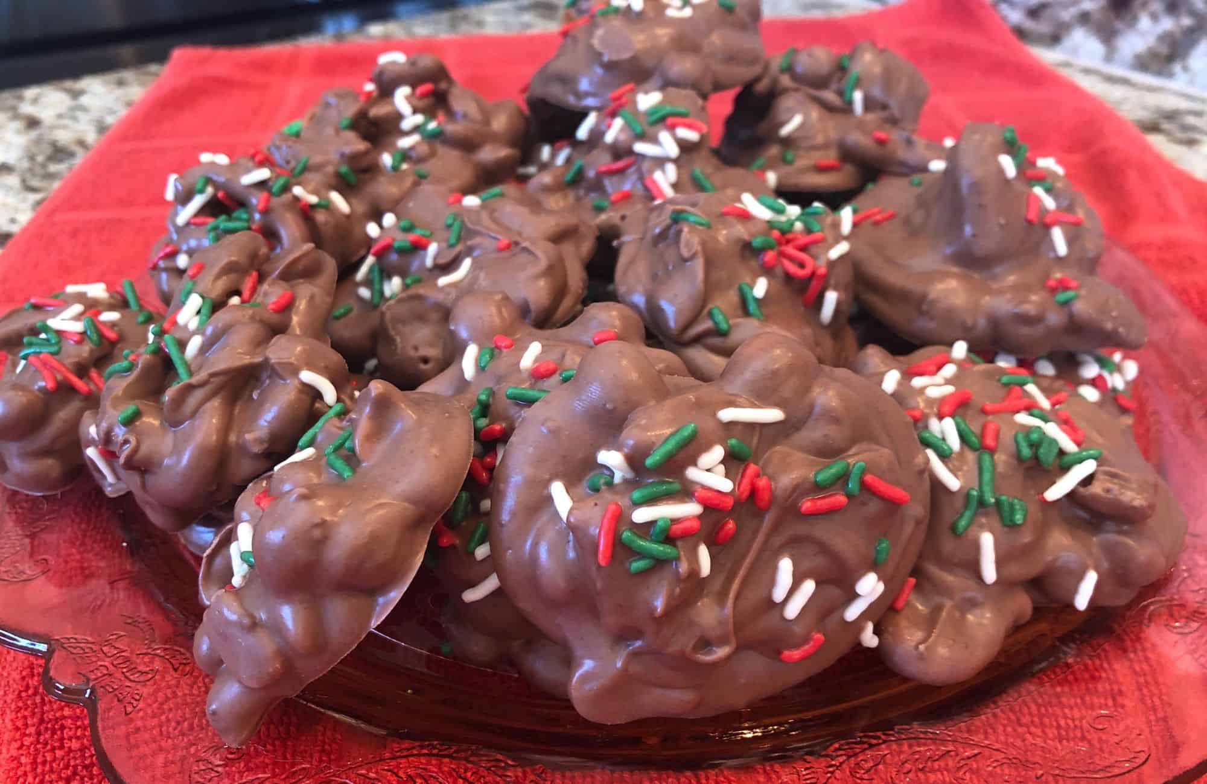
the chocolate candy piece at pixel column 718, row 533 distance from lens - 5.3 inches.
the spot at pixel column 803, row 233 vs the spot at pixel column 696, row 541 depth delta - 1.9 inches.
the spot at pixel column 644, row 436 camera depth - 5.2 inches.
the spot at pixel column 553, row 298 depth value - 6.7 inches.
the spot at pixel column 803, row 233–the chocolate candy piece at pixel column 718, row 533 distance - 2.6 inches.
